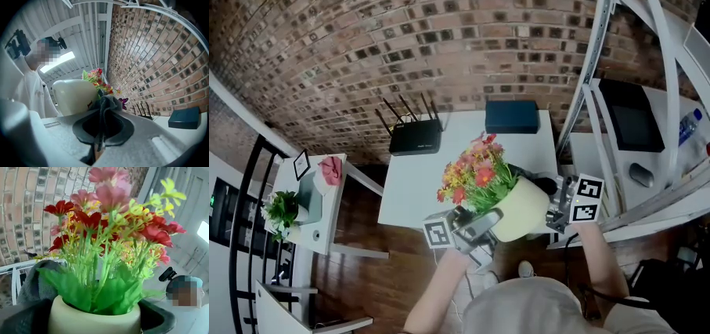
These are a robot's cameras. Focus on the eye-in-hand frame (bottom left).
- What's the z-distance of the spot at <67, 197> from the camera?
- 47.3 cm
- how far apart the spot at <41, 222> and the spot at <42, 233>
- 7.4 cm
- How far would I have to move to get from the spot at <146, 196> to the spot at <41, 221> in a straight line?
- 155.9 cm
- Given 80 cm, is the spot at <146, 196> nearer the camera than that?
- no
